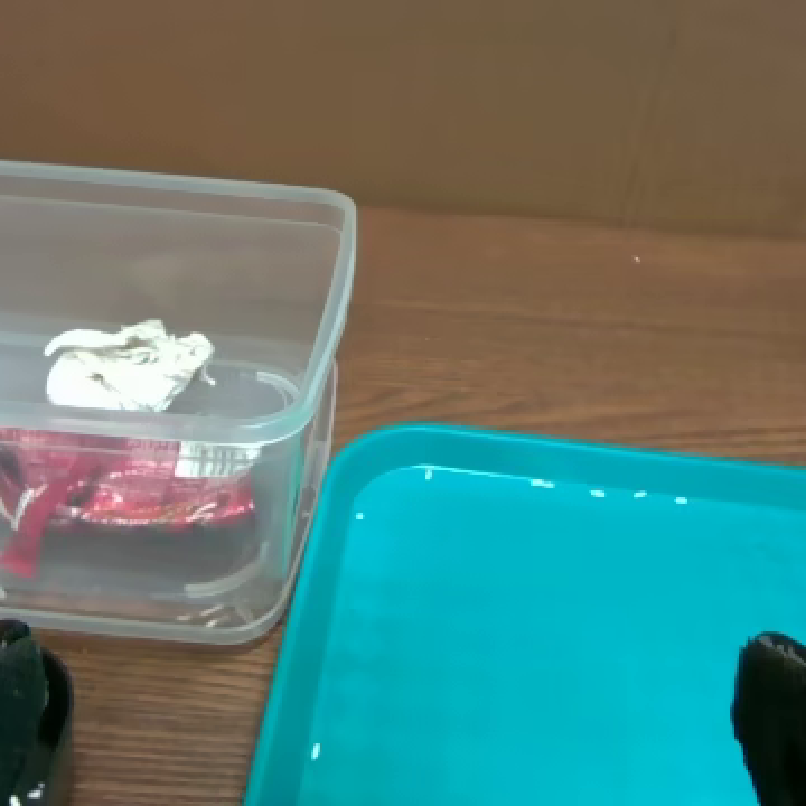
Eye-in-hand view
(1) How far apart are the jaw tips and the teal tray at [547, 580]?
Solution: The teal tray at [547, 580] is 22.0 cm away.
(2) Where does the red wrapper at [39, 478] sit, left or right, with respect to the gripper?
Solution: From what I can see, left.
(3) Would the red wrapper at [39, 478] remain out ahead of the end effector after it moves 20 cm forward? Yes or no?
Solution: No
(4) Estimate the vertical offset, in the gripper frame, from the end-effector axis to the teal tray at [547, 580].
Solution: The up/down offset of the teal tray at [547, 580] from the tool axis, in the gripper's own frame, is 12.6 cm down.
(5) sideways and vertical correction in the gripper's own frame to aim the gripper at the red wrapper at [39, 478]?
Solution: You'd move 11.5 cm to the left and 5.4 cm down.
